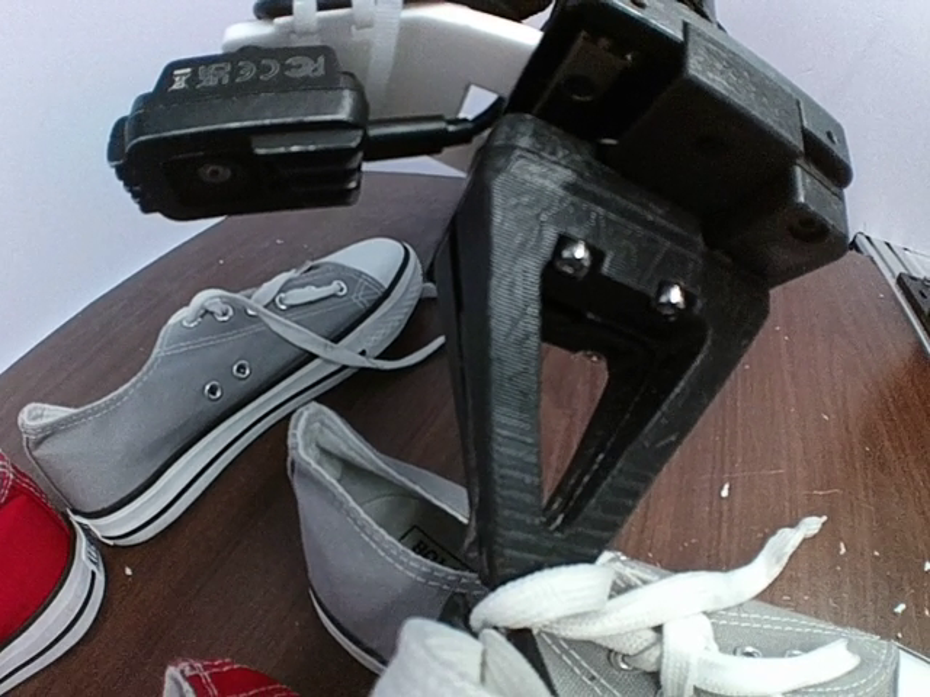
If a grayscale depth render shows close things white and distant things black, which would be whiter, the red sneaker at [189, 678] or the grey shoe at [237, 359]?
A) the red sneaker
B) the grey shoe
A
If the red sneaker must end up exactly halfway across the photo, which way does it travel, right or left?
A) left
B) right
B
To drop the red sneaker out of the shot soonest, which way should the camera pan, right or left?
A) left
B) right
B
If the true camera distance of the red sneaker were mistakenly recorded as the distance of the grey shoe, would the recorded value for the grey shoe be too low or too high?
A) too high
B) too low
B
